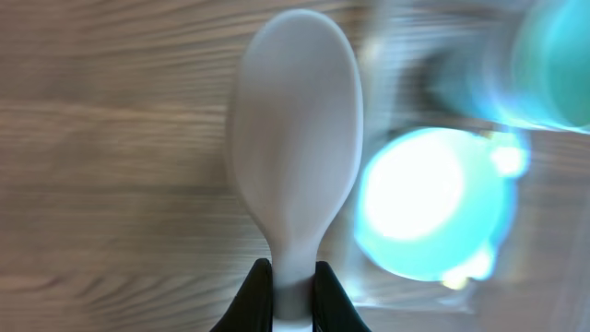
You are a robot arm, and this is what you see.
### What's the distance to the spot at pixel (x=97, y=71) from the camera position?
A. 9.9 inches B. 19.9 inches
A

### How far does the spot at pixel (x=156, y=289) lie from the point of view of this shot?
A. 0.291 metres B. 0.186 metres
A

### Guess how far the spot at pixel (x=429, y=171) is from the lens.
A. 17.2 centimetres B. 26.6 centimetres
B

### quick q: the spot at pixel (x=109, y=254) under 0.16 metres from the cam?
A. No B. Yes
A

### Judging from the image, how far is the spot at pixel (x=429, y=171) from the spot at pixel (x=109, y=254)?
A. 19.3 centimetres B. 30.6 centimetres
B

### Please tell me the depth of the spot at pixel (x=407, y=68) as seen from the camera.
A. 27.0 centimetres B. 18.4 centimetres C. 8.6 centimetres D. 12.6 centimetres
A

